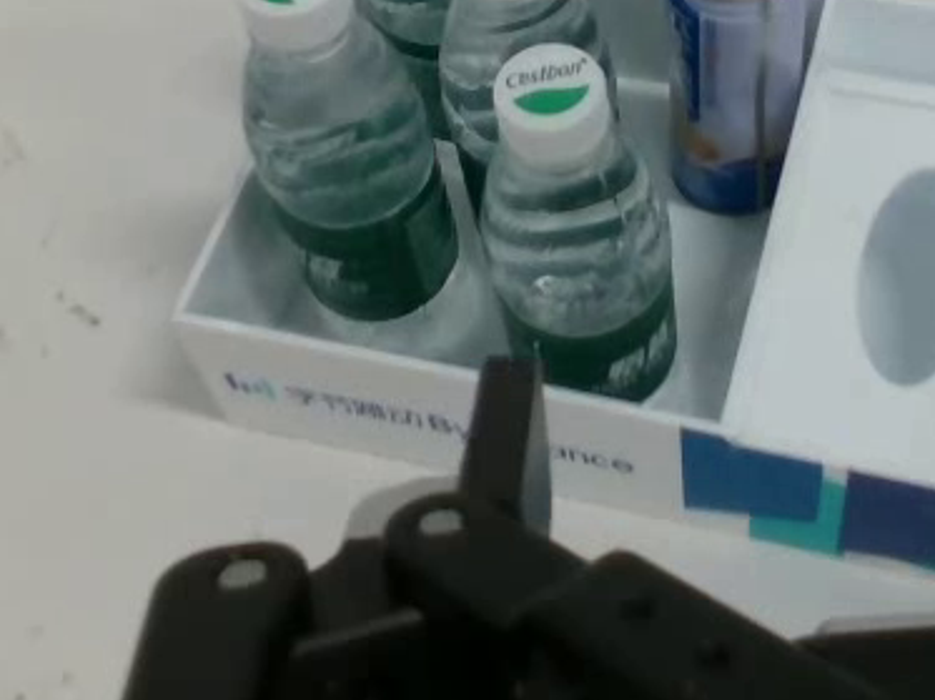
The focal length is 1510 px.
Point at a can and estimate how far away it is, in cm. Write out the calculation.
Pixel: (733, 48)
Endpoints: (672, 59), (805, 52)
Span in pixels = √((805 − 672)² + (59 − 52)²) = 133 px
Real span ≈ 4.8 cm
Distance from the camera = focal length × real span ÷ span in pixels = 1510 × 4.8 ÷ 133 = 54.5 cm
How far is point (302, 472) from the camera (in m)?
0.56
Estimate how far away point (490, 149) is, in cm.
50.9
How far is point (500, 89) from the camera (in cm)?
42.3
